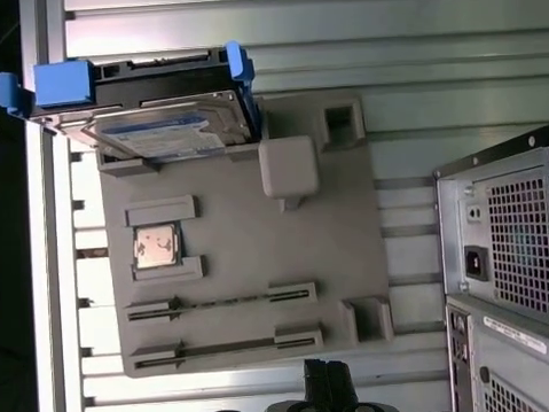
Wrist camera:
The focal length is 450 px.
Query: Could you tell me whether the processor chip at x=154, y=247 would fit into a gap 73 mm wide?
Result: yes
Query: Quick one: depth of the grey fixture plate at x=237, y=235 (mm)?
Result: From the lens, the grey fixture plate at x=237, y=235 is about 363 mm away.
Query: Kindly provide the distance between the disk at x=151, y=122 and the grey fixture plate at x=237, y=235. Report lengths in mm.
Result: Measured point to point, the disk at x=151, y=122 and the grey fixture plate at x=237, y=235 are 140 mm apart.
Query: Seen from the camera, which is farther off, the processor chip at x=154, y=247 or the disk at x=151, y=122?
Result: As for the processor chip at x=154, y=247 and the disk at x=151, y=122, the farther away is the processor chip.
